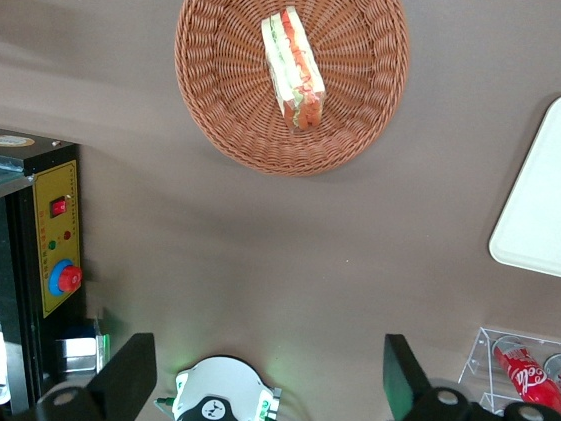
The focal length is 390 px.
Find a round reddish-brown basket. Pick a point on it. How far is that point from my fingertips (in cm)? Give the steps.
Where the fingertips would meet: at (272, 339), depth ≈ 16.3 cm
Round reddish-brown basket: at (209, 99), depth ≈ 53.0 cm
Ahead = object depth - fingertip depth = 53.0 - 16.3 = 36.7 cm
Right of the fingertips ≈ -11.4 cm
Down from the fingertips ≈ -21.1 cm
Straight-line distance = sqrt(ahead^2 + right^2 + down^2) = sqrt(36.7^2 + (-11.4)^2 + (-21.1)^2) = 43.8 cm
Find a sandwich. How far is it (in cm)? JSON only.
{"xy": [292, 69], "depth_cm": 43.4}
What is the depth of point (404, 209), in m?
0.599
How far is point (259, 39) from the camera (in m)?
0.512
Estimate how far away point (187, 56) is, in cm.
49.3
